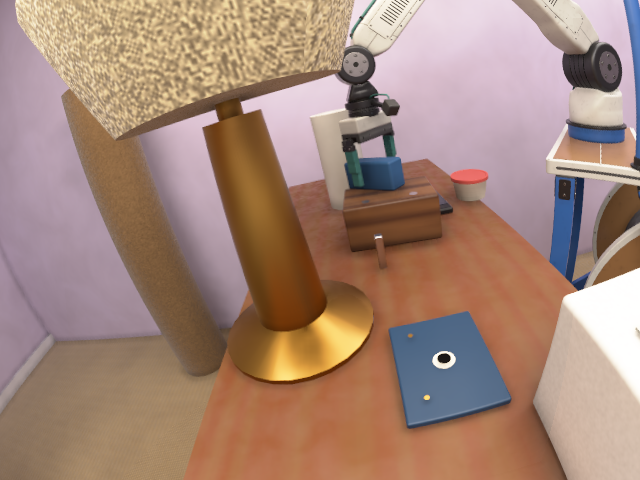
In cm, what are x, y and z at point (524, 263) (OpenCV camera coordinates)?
(32.8, 3.8, 45.4)

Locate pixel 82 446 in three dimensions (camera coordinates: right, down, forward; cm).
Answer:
(-111.0, 96.5, 102.6)

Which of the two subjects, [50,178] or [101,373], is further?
[101,373]

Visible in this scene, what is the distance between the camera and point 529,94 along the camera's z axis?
44.24 inches

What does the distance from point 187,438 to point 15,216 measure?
175.4cm

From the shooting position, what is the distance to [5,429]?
1.07 metres

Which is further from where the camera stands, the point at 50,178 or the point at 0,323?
the point at 0,323

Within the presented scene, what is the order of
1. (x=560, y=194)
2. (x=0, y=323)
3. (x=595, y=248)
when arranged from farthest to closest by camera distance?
1. (x=0, y=323)
2. (x=595, y=248)
3. (x=560, y=194)

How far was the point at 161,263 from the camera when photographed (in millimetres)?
1173

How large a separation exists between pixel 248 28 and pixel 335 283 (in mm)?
401

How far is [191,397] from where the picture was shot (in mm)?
1275

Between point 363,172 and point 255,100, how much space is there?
0.78 m

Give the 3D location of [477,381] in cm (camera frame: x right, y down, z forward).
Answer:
(16.4, 14.7, 29.1)

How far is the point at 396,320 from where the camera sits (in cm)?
42.8

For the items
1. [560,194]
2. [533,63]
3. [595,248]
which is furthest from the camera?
[533,63]

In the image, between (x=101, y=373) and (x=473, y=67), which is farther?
(x=101, y=373)

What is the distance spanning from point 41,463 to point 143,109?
1.83 meters

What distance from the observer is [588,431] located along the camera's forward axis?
149 mm

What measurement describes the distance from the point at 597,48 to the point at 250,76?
0.81 meters

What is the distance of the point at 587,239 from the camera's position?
1.41m

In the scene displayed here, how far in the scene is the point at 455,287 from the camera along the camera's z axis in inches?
17.92

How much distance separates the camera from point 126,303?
5.508 feet

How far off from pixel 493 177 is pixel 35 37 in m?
1.53
